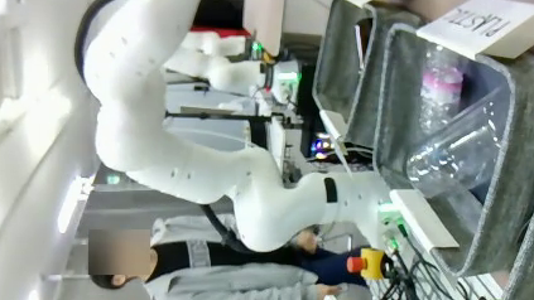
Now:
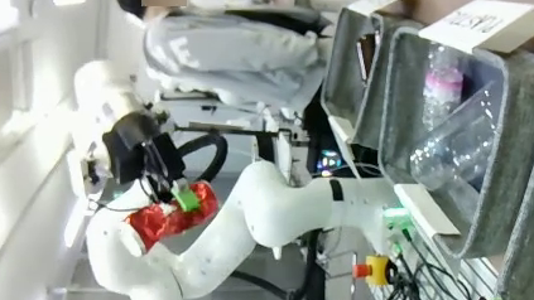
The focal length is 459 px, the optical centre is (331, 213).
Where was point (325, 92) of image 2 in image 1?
[317, 83]
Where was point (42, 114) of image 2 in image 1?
[33, 100]
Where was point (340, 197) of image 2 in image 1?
[334, 198]
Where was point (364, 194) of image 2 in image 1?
[358, 189]
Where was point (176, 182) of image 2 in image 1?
moved
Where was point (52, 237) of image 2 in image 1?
[46, 224]
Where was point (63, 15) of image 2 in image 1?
[52, 0]
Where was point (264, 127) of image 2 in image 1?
[257, 111]
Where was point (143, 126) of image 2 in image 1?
moved
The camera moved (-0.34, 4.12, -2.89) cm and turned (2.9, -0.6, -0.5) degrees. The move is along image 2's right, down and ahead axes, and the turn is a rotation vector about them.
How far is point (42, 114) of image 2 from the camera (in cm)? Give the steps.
Match in image 1: (33, 100)
Lens distortion: too large to triangulate
Depth: about 321.2 cm
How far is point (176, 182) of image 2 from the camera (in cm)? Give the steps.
Match in image 1: it moved, so can't triangulate
Depth: about 58.1 cm
